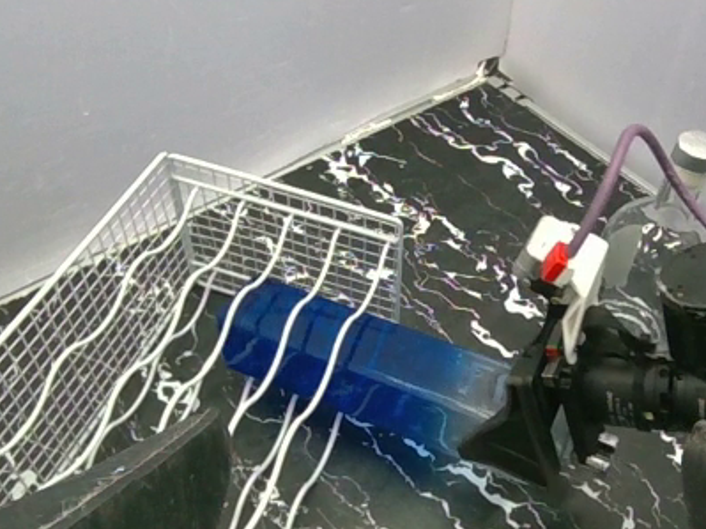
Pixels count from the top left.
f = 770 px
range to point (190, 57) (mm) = 743
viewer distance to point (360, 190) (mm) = 834
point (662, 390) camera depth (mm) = 428
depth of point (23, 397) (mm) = 648
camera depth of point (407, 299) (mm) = 725
